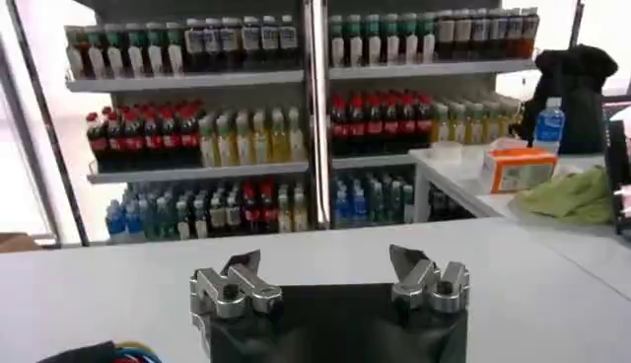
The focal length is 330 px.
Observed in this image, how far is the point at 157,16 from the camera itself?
1468mm

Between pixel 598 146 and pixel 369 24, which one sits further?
pixel 369 24

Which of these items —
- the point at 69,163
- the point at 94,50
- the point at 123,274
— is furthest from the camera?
the point at 69,163

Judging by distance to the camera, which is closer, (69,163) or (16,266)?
(16,266)

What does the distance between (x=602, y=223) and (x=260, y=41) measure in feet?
3.870

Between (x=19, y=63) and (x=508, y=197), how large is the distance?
235.4 centimetres

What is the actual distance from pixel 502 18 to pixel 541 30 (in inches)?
26.48

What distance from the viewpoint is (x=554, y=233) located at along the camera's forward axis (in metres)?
0.601

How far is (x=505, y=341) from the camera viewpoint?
374mm

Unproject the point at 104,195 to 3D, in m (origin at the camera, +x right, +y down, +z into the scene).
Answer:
(-1.317, 0.050, 1.978)

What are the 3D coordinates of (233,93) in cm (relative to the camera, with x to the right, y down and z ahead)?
(-42.0, -45.9, 158.5)

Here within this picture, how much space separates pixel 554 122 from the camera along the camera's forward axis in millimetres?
872

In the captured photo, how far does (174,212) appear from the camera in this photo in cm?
140.3

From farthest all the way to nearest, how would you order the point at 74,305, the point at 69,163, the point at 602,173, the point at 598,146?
the point at 69,163
the point at 598,146
the point at 602,173
the point at 74,305

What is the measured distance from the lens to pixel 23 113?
1.789 meters

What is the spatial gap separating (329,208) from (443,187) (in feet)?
1.593

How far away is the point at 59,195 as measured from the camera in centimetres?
195.4

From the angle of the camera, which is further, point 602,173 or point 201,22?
point 201,22

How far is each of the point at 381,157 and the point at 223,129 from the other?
0.652 metres

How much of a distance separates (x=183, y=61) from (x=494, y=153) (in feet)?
3.704

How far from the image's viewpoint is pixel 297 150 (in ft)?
4.414

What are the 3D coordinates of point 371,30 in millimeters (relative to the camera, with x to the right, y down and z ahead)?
(202, -612, 1265)

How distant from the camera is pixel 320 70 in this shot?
44.57 inches
